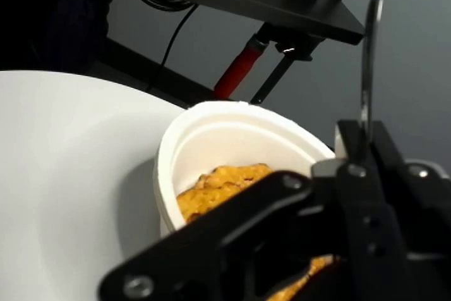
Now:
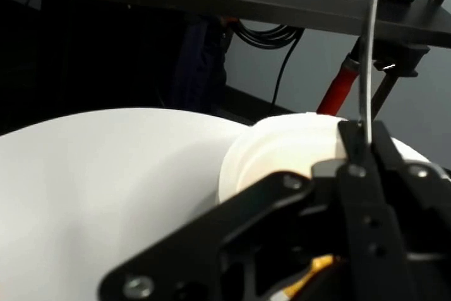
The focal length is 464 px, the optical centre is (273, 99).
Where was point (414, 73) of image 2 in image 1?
[309, 58]
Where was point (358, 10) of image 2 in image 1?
[275, 0]
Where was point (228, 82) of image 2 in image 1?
[110, 35]
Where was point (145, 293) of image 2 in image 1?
on the gripper
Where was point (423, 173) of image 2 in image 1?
on the gripper
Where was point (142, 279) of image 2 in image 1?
on the gripper
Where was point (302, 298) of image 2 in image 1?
on the gripper
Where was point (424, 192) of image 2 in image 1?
on the gripper
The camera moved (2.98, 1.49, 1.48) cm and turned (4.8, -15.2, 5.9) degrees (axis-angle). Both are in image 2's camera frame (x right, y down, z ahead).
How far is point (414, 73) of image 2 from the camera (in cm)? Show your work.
Match in image 1: (309, 58)
Lens distortion: small
With the camera's turn undone = (309, 58) rotated by (-4.8, 15.2, -5.9) degrees = (435, 86)
Disparity in x = 435 − 414 = 21 px
Pixels from centre = 435 − 273 = 162 px
Depth = (focal length × move right − pixels from centre × move ahead) ÷ disparity = (464 × 2.98 − 162 × 1.48) ÷ 21 = (1382.72 − 239.76) ÷ 21 = 1142.96 ÷ 21 = 54.4 cm
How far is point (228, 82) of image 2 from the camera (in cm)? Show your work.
Match in image 1: (110, 35)
Lens distortion: small
With the camera's turn undone = (110, 35) rotated by (-4.8, 15.2, -5.9) degrees = (236, 87)
Disparity in x = 236 − 228 = 8 px, too small to triangulate
Depth by eye ≈ 167.7 cm
